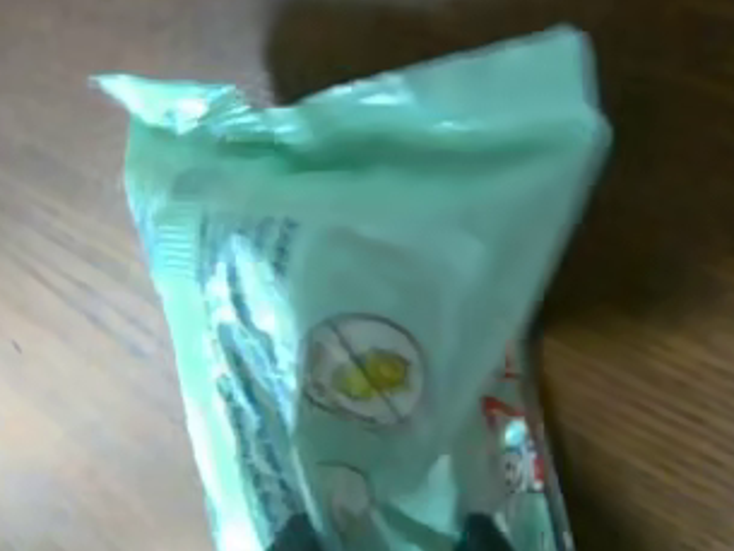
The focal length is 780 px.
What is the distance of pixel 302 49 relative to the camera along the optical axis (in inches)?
4.64

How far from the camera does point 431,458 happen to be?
93 mm

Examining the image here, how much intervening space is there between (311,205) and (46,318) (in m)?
0.159

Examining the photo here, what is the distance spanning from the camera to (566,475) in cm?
11.7

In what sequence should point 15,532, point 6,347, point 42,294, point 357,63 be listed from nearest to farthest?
point 357,63 < point 42,294 < point 6,347 < point 15,532

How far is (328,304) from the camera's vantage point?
0.297 feet

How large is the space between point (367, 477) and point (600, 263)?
0.130ft

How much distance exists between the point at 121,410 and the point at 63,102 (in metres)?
0.088

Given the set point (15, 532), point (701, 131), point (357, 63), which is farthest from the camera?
point (15, 532)

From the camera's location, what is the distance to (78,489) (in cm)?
27.0

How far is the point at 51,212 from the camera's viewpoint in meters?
0.196

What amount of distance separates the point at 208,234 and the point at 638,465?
0.219 feet

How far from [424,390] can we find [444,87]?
0.036 m

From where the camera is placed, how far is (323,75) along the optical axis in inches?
4.61

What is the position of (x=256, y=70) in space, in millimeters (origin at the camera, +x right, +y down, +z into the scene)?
(-18, -33, 127)

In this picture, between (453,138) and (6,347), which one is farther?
(6,347)

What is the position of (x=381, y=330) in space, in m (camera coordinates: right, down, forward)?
(0.002, 0.006, 0.091)

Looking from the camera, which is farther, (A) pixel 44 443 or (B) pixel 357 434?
(A) pixel 44 443

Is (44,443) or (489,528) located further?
(44,443)

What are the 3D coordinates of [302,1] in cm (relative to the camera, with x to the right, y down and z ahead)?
(-0.9, -4.0, 11.4)

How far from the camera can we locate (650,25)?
0.083 metres

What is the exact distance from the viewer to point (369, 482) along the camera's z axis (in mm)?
92

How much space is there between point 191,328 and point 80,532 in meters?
0.211
